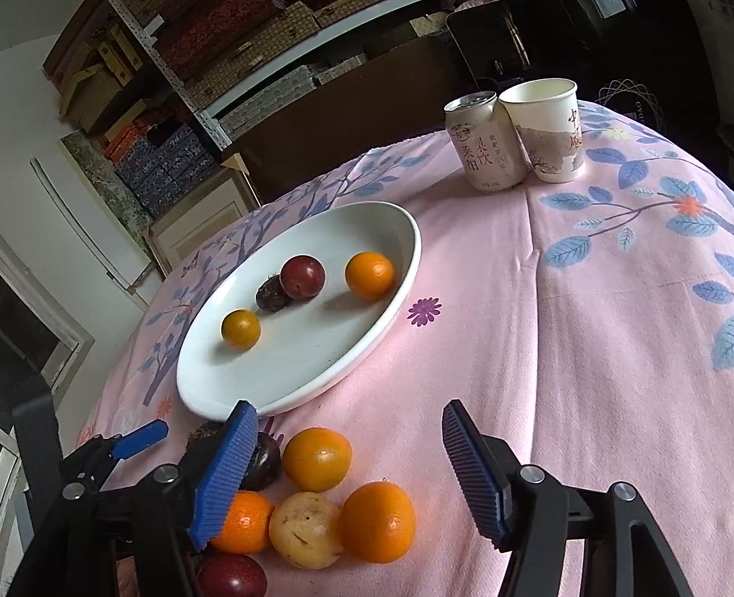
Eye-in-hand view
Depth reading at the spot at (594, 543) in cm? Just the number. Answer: 5.5
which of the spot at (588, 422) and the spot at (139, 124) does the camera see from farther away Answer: spot at (139, 124)
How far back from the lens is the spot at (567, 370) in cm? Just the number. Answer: 15.6
